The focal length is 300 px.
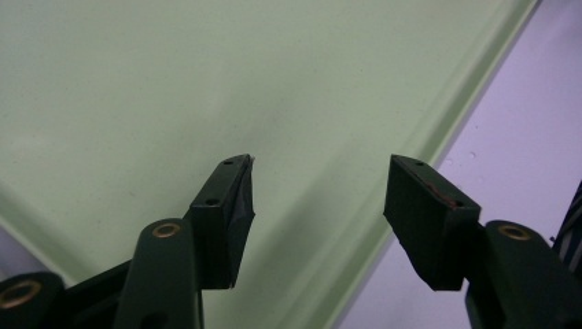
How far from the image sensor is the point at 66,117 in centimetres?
14.8

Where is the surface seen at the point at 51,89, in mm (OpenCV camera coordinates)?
(-123, -39, 151)

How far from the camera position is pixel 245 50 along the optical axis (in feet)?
0.558

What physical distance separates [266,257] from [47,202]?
0.342 ft

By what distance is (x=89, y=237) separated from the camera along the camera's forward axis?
133 mm

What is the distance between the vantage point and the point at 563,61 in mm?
195

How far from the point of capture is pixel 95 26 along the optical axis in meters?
0.164

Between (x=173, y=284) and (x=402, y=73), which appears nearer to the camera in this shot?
(x=173, y=284)

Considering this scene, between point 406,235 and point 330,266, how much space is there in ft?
0.196

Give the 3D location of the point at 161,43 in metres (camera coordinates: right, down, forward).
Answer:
(-0.073, -0.068, 0.166)

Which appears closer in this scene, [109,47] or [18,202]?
[18,202]

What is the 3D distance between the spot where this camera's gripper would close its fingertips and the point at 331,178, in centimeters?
4.1

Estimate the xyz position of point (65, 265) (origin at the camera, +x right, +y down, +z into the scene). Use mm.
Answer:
(-97, 43, 126)

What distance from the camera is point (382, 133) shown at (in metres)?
0.163

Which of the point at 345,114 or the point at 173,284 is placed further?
the point at 345,114

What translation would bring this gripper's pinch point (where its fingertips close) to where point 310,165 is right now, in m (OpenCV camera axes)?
(0.001, -0.007, 0.040)

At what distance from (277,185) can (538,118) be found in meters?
0.164

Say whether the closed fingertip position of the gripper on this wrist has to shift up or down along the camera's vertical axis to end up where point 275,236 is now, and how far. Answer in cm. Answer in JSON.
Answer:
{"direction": "down", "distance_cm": 2.7}

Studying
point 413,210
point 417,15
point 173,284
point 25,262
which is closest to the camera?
point 173,284

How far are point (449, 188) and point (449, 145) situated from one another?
0.100 meters

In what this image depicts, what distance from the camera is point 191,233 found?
0.069 meters

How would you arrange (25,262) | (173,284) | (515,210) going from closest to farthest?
(173,284) < (25,262) < (515,210)

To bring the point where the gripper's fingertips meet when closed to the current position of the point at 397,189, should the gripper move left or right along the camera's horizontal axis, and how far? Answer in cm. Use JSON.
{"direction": "right", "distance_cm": 2.5}

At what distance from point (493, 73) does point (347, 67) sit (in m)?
0.094

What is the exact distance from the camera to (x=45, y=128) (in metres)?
0.145

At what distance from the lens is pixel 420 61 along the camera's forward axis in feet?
0.589

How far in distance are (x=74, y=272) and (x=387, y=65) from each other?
19.0 centimetres
